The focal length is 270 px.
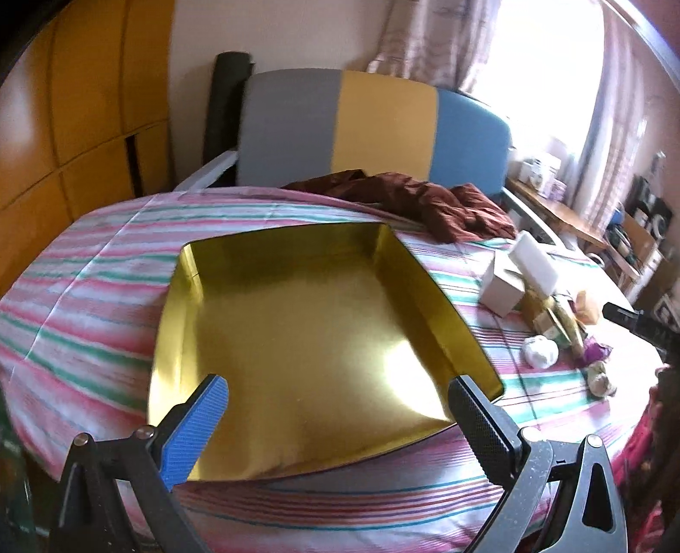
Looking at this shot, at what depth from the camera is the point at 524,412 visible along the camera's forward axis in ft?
0.673

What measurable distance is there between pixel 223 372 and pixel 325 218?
321 millimetres

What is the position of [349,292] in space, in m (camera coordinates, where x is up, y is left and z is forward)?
(-0.020, -0.012, 0.325)

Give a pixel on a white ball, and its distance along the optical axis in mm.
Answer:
(541, 351), 233 mm

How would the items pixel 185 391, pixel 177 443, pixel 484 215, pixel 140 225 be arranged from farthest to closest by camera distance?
pixel 484 215 > pixel 140 225 > pixel 185 391 > pixel 177 443

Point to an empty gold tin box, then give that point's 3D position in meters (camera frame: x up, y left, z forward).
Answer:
[295, 323], at (-0.050, 0.048, 0.277)

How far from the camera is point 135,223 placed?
42.6 centimetres

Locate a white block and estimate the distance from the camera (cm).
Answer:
(534, 257), 31.5 cm

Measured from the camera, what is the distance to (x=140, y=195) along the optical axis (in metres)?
0.895

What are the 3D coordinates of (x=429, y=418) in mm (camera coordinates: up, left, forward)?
(-128, -82, 206)

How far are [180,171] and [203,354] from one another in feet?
4.511

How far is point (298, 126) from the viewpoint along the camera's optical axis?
0.867 m

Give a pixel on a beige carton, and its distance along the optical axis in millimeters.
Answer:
[502,285], 305 millimeters

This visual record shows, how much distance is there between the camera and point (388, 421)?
20.3cm

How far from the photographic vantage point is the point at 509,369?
0.251m

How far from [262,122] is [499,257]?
925 mm

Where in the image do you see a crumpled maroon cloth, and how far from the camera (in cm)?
(425, 199), 45.3 cm

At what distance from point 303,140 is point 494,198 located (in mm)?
828

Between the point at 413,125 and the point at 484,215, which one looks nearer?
the point at 484,215

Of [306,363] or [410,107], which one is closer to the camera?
[306,363]

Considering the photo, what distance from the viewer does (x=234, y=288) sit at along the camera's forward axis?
12.15 inches

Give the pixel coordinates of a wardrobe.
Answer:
(58, 105)

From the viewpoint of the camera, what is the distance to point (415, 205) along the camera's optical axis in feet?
1.529
